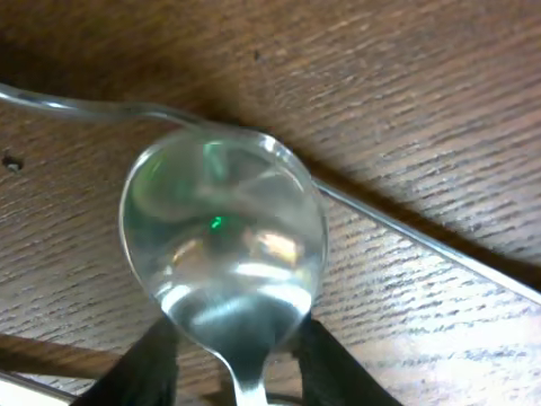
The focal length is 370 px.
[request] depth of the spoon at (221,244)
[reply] 8.2 cm
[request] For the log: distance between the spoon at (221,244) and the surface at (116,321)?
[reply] 3.8 cm
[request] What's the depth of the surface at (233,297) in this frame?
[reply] 8.5 cm
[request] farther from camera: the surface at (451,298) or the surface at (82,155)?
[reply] The surface at (451,298)
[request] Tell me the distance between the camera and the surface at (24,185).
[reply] 7.8 cm
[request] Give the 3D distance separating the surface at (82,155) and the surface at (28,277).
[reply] 3.6 cm
